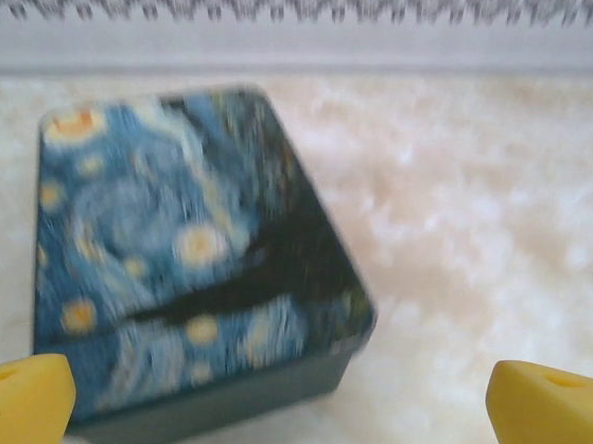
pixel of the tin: column 179, row 256
